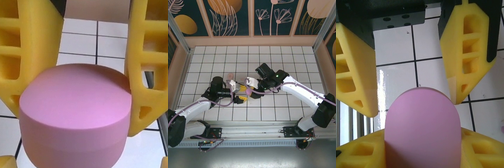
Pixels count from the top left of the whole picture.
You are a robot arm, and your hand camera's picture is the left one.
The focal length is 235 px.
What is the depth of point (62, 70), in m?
0.097
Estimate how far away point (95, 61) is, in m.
0.491
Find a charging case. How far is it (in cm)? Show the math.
Position in the image: (74, 111)
Endpoints: (19, 120), (129, 124)
Size in the image = √((129 − 19)² + (124 − 120)²) = 110 px
Real size ≈ 3.6 cm
Distance = focal length × real size ÷ size in the image = 235 × 3.6 ÷ 110 = 7.7 cm
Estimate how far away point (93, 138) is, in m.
0.069
